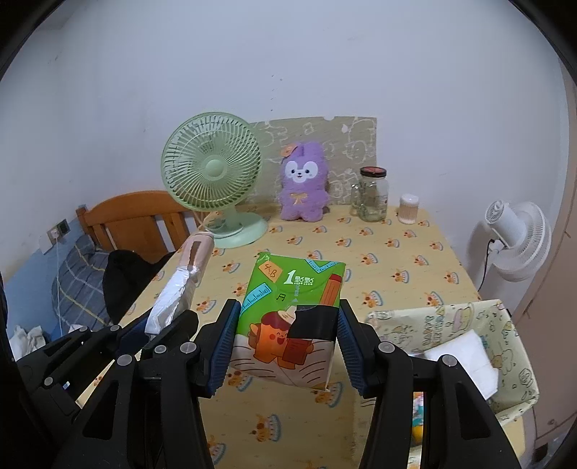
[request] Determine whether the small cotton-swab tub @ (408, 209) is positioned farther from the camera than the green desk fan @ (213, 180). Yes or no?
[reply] Yes.
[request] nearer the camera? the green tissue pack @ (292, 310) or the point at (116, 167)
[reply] The green tissue pack @ (292, 310).
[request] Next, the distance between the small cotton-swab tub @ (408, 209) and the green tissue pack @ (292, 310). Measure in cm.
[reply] Roughly 55.0 centimetres.
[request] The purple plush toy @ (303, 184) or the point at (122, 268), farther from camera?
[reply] The point at (122, 268).
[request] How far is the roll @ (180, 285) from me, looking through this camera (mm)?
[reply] Roughly 136 millimetres.
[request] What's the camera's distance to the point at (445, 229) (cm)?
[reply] Roughly 65.9 centimetres.
